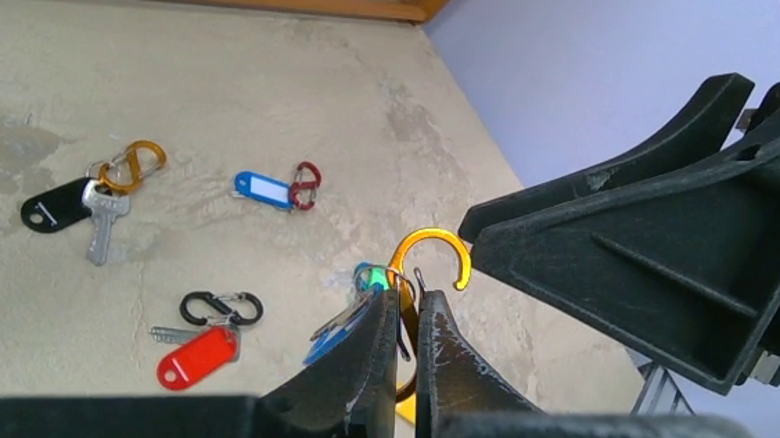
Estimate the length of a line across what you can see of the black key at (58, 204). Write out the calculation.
Real size ≈ 2.3 cm
Edge pixels: (52, 188), (67, 226)
Size in pixels = √((67 - 52)² + (226 - 188)²) = 41 px
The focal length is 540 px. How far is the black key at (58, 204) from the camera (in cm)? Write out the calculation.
Depth = focal length × real size / size in pixels = 540 × 2.3 / 41 = 30.3 cm
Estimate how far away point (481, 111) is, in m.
0.736
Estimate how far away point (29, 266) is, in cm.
27.6
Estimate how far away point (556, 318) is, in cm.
60.4
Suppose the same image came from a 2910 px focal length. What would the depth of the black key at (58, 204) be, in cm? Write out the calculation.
Depth = focal length × real size / size in pixels = 2910 × 2.3 / 41 = 163.2 cm
